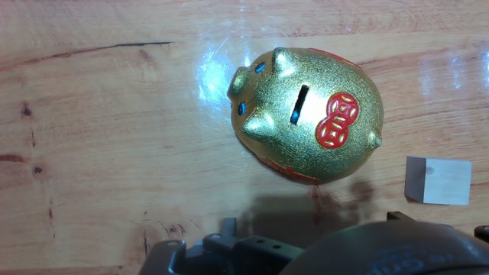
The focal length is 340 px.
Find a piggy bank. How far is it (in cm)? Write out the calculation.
Pixel: (304, 95)
Endpoints: (232, 108), (382, 120)
Apparent size = √((382 - 232)² + (120 - 108)²) = 150 px
Real size ≈ 14.8 cm
Distance from the camera = focal length × real size / apparent size = 340 × 14.8 / 150 = 33.5 cm
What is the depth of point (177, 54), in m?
0.425
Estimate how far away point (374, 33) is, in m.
0.423
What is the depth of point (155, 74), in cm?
42.6
